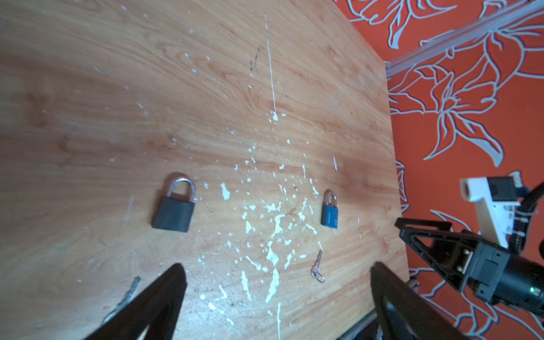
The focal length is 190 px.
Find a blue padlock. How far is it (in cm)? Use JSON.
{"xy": [329, 213], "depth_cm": 34.8}
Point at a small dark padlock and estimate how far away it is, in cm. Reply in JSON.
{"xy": [172, 218], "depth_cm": 18.5}
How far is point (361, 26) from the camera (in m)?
0.605
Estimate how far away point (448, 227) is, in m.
0.315
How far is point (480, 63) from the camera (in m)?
0.584
